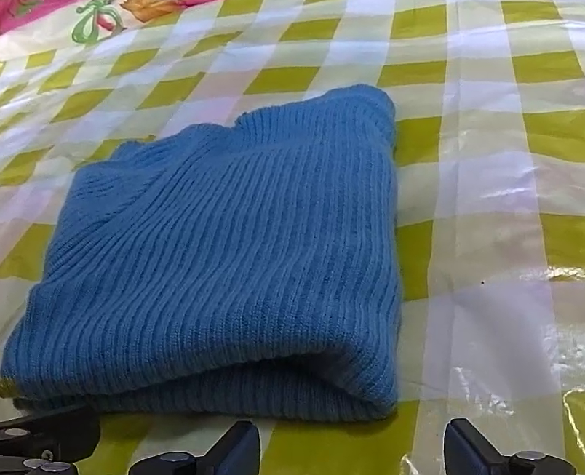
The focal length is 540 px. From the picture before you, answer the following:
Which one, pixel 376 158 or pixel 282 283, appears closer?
pixel 282 283

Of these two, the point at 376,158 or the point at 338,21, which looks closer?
the point at 376,158

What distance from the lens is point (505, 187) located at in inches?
11.07

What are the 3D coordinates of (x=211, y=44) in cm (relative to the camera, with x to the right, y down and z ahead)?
(-9.3, -21.7, 57.7)

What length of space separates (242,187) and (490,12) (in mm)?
355

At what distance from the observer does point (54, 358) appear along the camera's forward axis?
0.668 ft

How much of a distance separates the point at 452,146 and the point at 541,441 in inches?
8.06

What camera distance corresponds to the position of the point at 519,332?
0.203 m

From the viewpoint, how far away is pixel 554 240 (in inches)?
9.45

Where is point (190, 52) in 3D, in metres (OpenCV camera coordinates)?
(-0.116, -0.209, 0.578)

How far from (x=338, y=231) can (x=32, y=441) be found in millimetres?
147

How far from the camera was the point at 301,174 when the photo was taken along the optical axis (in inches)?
10.63

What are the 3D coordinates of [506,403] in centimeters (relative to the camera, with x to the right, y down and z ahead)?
(7.8, 6.0, 18.2)

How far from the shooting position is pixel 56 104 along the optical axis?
563mm

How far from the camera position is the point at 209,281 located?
0.214 meters

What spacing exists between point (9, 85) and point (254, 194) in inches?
25.25

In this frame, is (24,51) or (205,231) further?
(24,51)

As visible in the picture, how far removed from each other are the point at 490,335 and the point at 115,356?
0.150m

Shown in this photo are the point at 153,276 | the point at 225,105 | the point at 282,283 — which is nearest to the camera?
the point at 282,283

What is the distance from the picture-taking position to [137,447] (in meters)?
0.208

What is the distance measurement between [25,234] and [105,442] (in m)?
0.200

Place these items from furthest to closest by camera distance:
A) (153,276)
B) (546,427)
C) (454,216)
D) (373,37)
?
(373,37) > (454,216) > (153,276) > (546,427)

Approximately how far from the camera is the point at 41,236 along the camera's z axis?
1.135ft
